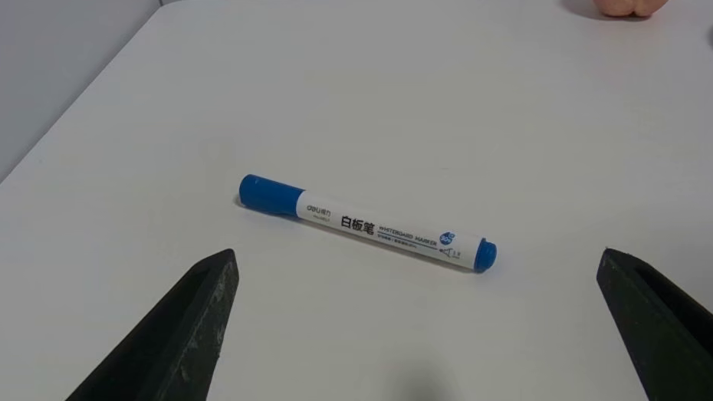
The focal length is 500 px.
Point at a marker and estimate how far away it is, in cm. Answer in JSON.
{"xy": [464, 250], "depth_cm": 23.4}
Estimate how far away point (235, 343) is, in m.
0.218
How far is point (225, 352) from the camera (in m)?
0.215
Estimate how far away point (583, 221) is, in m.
0.266
